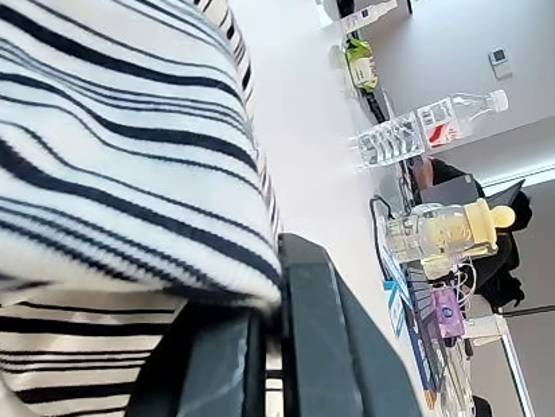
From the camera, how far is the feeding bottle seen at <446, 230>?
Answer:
720 mm
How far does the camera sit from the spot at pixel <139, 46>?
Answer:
98 mm
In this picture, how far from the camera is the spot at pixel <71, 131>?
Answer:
78 mm
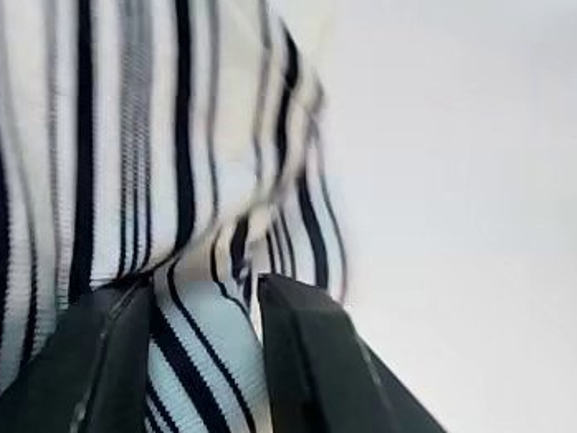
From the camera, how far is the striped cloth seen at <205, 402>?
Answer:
91 mm
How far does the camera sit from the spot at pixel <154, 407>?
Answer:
87 mm
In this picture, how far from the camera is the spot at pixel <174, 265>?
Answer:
95 mm
